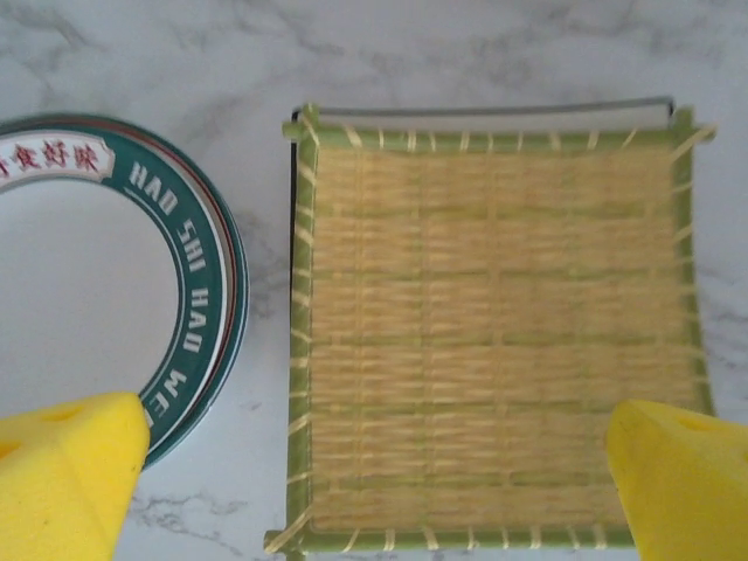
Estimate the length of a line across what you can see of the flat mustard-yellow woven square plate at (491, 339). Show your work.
Physical size ≈ 21.1 cm
Edges: (291, 324), (698, 327)
Size in pixels = √((698 − 291)² + (327 − 324)²) = 407 px
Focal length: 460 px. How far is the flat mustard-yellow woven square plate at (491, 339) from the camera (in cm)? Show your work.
Depth = focal length × physical size ÷ size in pixels = 460 × 21.1 ÷ 407 = 23.8 cm
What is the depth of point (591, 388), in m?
0.232
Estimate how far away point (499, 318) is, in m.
0.240
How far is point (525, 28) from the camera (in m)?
0.291
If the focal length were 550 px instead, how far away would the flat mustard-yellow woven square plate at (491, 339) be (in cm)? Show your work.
Depth = focal length × physical size ÷ size in pixels = 550 × 21.1 ÷ 407 = 28.5 cm
